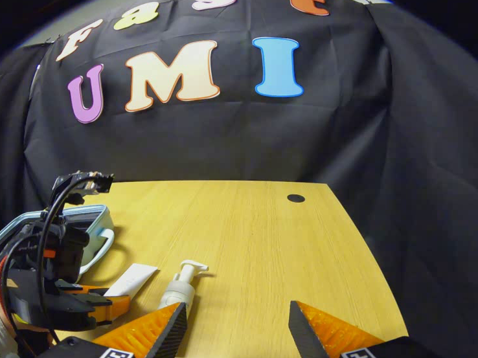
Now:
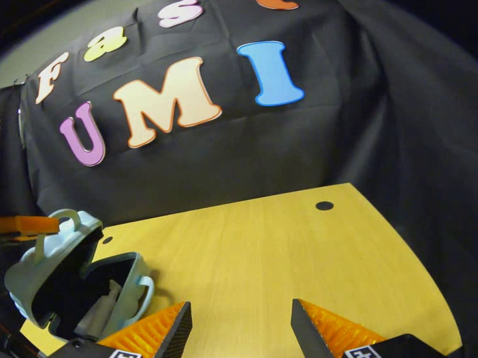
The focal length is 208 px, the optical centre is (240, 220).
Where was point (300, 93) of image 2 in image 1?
[299, 90]
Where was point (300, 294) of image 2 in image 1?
[249, 271]
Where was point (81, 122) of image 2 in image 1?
[89, 81]
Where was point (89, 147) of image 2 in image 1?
[88, 105]
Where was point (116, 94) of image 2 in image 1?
[128, 62]
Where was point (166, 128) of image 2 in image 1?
[164, 99]
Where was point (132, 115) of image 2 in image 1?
[137, 82]
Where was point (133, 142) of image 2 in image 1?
[129, 106]
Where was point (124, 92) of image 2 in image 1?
[136, 61]
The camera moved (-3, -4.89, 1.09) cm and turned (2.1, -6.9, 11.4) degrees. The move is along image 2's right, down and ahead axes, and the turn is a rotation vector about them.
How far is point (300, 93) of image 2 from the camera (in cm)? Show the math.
Same point in image 1: (299, 90)
Lens distortion: too large to triangulate
Depth: about 58.0 cm
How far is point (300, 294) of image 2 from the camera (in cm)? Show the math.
Same point in image 1: (249, 271)
Lens distortion: too large to triangulate
Depth: about 36.7 cm
